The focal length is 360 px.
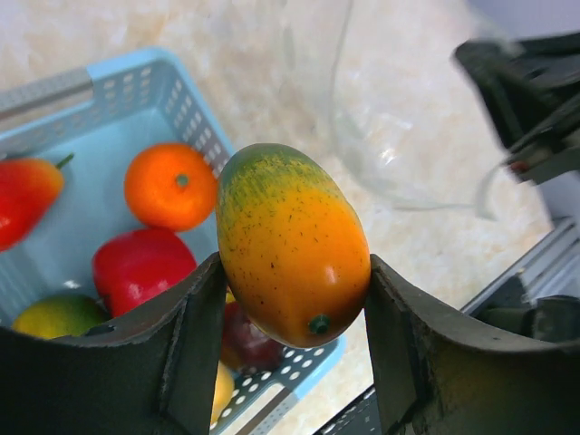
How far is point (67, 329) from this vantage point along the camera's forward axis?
0.768ft

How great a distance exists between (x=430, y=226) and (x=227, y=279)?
1.376 feet

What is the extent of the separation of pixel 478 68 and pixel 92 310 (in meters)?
0.311

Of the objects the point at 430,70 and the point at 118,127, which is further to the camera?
the point at 430,70

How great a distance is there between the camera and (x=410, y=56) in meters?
0.518

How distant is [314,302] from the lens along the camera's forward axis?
0.363ft

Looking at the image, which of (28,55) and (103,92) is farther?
(28,55)

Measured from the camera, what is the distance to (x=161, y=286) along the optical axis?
25.4cm

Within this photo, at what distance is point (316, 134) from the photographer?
425mm

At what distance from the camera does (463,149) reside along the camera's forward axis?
1.784ft

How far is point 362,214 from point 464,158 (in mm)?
224

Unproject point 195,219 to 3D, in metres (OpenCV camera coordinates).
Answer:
(-0.083, 0.001, 0.295)

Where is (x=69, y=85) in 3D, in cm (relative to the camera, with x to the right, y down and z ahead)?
(-15.3, -9.0, 23.7)

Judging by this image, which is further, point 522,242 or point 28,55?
point 522,242

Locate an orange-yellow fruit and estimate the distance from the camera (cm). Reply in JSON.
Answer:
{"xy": [290, 240], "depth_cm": 11.2}

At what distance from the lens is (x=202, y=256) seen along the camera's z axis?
1.122 ft

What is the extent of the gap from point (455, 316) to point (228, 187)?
0.090m

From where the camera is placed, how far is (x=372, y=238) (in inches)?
17.39
